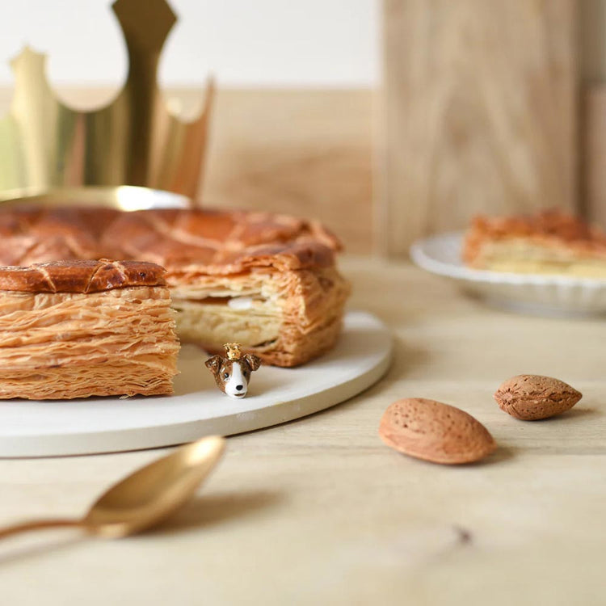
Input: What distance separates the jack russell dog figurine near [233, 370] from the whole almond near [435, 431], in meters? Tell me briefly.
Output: Roughly 0.075 metres.
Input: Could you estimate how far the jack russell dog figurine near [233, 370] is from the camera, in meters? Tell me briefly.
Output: Around 0.400 metres.
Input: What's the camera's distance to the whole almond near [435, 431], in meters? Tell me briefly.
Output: About 0.362 metres.
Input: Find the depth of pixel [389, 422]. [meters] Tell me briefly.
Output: 0.372 metres, roughly.
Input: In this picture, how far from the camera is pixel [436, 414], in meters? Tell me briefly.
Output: Somewhere near 0.365 metres.
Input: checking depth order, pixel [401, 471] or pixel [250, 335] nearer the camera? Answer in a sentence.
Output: Pixel [401, 471] is the nearer one.
